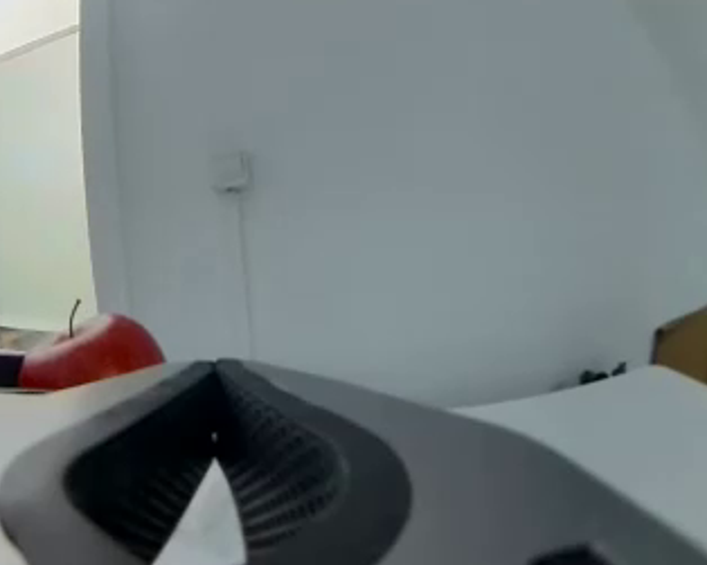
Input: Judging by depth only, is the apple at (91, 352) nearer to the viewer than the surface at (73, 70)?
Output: Yes
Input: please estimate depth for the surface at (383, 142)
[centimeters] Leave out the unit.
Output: 68.0
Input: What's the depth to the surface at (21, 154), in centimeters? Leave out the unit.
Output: 78.5
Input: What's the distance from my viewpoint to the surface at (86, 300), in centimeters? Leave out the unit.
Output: 94.2
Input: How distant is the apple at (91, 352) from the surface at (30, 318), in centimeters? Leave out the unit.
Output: 134.5
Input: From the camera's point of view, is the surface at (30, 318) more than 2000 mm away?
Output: No
